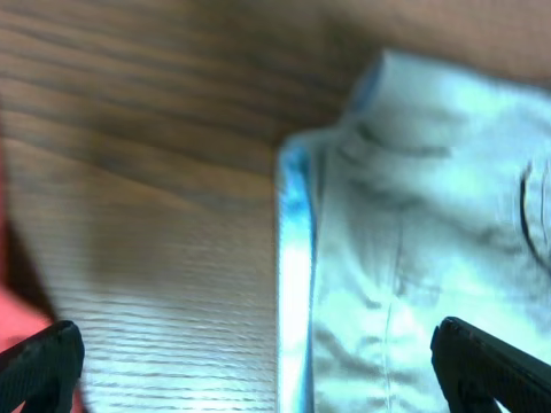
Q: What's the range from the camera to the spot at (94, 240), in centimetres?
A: Around 15.7 centimetres.
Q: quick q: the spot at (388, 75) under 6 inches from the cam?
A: Nope.
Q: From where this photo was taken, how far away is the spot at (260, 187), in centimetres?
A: Depth: 17.4 centimetres.
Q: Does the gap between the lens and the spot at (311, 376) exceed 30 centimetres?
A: Nope.
